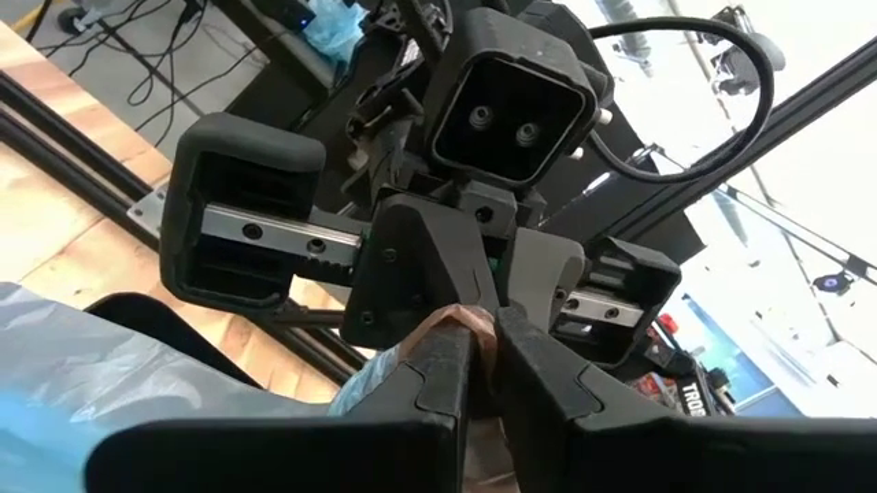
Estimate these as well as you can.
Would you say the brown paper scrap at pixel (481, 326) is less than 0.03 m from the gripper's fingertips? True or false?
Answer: true
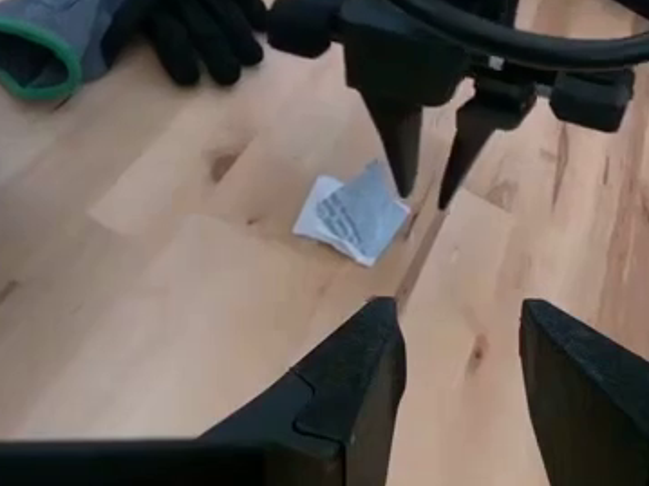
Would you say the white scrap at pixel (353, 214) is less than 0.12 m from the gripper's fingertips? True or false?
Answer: false
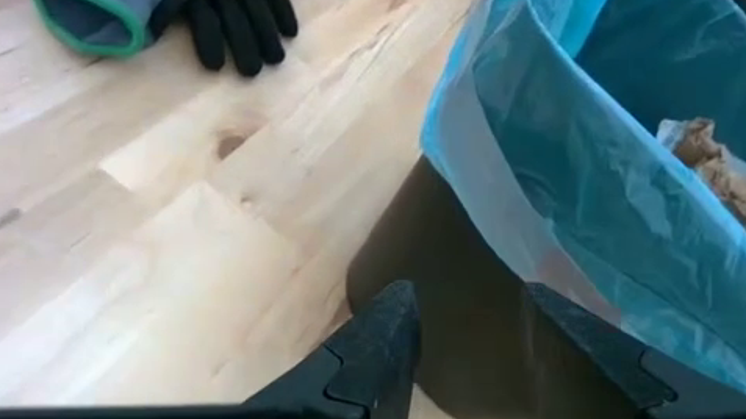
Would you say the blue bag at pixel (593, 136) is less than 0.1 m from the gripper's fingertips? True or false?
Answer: true
